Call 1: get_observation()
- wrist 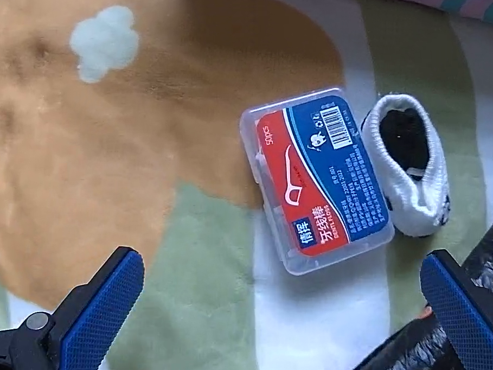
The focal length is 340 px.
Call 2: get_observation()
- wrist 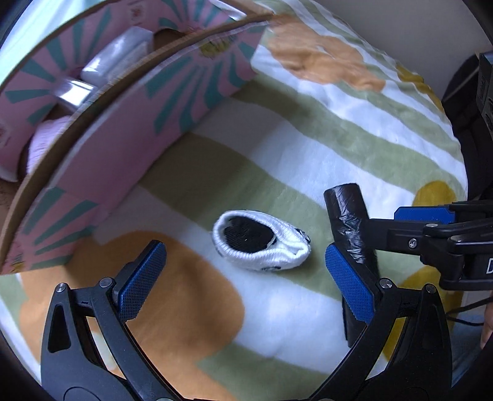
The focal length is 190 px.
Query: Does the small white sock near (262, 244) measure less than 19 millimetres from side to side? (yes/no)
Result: no
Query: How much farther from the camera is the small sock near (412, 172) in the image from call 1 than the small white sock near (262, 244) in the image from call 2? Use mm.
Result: 30
